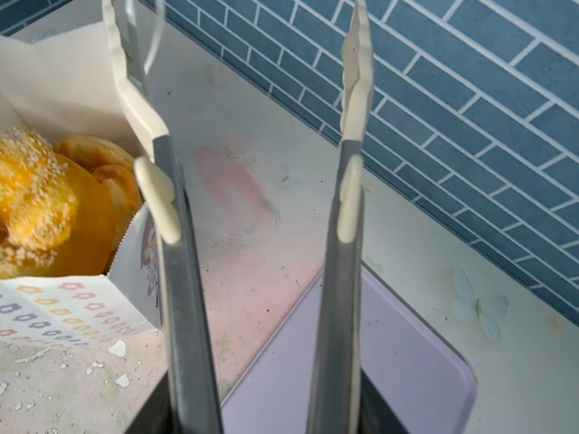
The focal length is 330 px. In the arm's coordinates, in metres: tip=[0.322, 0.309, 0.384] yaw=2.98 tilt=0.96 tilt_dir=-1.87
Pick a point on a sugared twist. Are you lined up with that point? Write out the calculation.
Sugared twist: pixel (1, 209)
Going straight down, the gripper lands at: (200, 378)
Error right in the picture ≈ -0.158 m
Error up in the picture ≈ 0.102 m
Picture right, in the arm's axes = (cos(yaw), sin(yaw)) = (cos(2.98), sin(2.98)) = (-0.987, 0.161)
Picture up, in the arm's axes = (-sin(yaw), cos(yaw)) = (-0.161, -0.987)
Move = error right × picture right + error up × picture up = -0.158 × (-0.987, 0.161) + 0.102 × (-0.161, -0.987) = (0.140, -0.126) m
Target = tip + move = (0.322, 0.309) + (0.140, -0.126) = (0.462, 0.183) m
Length of the move = √(0.140² + (-0.126)²) = 0.188 m
Lined up (within 0.02 m)? 0.188 ≥ 0.02, so no
